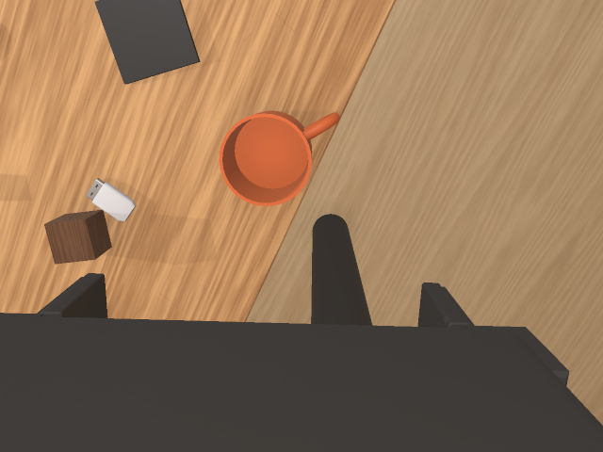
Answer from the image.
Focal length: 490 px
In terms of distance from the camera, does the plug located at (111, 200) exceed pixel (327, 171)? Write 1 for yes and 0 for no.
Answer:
0
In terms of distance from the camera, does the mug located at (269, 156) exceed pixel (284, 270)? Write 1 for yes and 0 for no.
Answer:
0
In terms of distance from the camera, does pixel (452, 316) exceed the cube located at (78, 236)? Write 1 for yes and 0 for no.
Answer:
0
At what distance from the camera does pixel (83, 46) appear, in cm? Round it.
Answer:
49cm from the camera.
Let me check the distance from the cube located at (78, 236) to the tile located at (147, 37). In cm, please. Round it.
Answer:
I get 21cm.
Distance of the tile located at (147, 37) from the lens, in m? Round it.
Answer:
Roughly 0.48m from the viewpoint.
